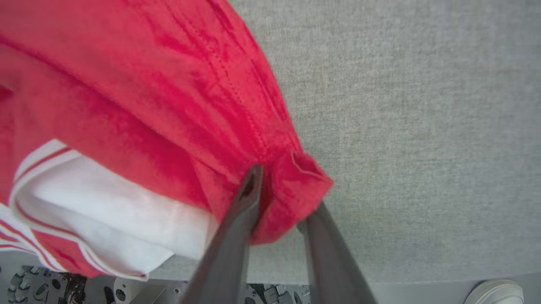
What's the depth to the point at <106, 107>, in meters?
0.099 m
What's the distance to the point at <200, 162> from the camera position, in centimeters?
9.7 cm
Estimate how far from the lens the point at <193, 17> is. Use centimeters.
9.0 cm
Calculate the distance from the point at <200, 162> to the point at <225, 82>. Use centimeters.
3.9 cm
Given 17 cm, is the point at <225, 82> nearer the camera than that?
yes
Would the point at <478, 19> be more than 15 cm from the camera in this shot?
no
